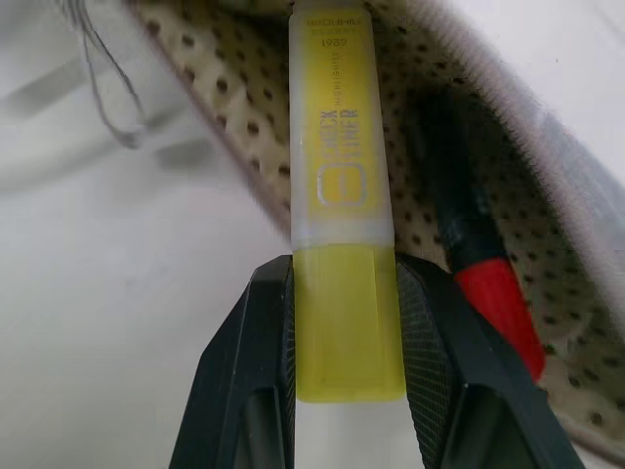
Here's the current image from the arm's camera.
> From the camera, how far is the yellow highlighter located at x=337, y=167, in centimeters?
I'd estimate 9.4 centimeters.
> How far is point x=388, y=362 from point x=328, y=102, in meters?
Roughly 0.064 meters in a straight line.
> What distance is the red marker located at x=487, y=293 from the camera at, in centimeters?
Approximately 9.3 centimeters.
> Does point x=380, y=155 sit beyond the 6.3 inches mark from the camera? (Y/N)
N
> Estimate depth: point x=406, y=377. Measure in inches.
About 3.3 inches from the camera.
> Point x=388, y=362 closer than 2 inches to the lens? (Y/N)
N
